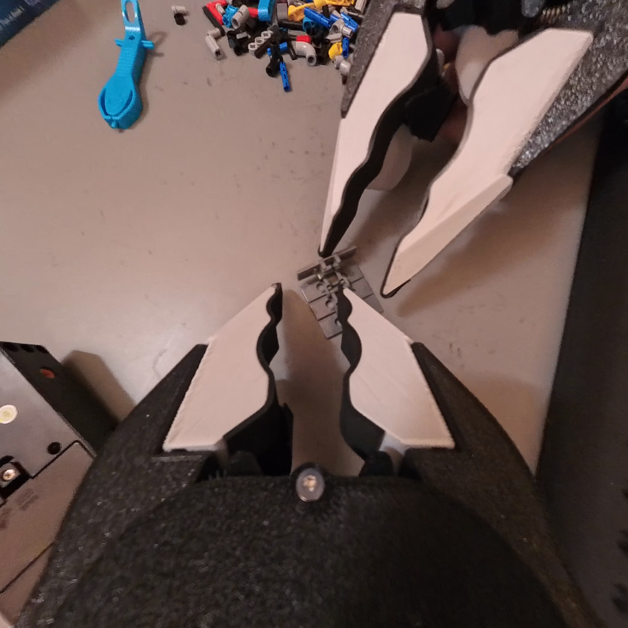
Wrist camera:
<question>From the camera's point of view, is the spot at column 307, row 417 or the spot at column 99, row 532 farther away? Reply in plain English.</question>
<answer>Of the pair the spot at column 99, row 532 and the spot at column 307, row 417, the one farther out is the spot at column 307, row 417.</answer>
<question>If I'm looking through this camera, how far away is the spot at column 30, row 80? [millimeters] Reply in plain English.</question>
<answer>The spot at column 30, row 80 has a depth from the camera of 196 mm.</answer>
<question>What depth does the camera see the spot at column 372, row 225 at? [millimeters] Reply in plain English.</question>
<answer>The distance between the lens and the spot at column 372, row 225 is 174 mm.</answer>
<question>What depth does the camera see the spot at column 34, row 86 at? [millimeters] Reply in plain English.</question>
<answer>The range from the camera to the spot at column 34, row 86 is 195 mm.</answer>
<question>What's the depth to the spot at column 278, row 169? [millimeters] Reply in plain English.</question>
<answer>The depth of the spot at column 278, row 169 is 183 mm.</answer>
